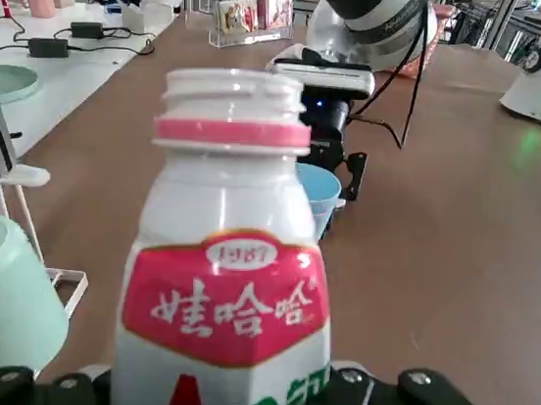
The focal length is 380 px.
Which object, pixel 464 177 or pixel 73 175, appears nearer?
pixel 73 175

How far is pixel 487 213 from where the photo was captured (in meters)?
0.565

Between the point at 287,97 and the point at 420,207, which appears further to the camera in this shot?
the point at 420,207

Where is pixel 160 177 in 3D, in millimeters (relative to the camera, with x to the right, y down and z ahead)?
(-26, -6, 88)

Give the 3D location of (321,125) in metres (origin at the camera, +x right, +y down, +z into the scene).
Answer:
(0.064, -0.097, 0.486)

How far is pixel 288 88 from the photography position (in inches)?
3.41

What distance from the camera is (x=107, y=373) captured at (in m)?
0.106

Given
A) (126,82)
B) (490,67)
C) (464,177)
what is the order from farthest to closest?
(490,67) > (126,82) > (464,177)

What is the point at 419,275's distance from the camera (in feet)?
1.443

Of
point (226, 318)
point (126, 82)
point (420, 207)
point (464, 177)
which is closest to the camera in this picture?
point (226, 318)

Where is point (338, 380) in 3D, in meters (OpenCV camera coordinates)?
(0.019, 0.049, 0.102)

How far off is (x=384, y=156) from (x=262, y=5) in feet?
2.467

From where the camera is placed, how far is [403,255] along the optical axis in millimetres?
463

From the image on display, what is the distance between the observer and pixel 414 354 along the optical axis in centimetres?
35.2

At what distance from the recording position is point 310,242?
88 mm

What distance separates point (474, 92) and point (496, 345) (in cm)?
86.7

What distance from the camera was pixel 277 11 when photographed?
1.218 meters

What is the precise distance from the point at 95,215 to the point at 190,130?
423 millimetres

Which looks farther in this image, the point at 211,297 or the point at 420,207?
the point at 420,207

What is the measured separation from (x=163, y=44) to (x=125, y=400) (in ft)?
3.792

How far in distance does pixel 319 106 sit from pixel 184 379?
0.444m

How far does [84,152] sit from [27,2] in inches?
40.03

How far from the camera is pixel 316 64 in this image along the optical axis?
460 mm
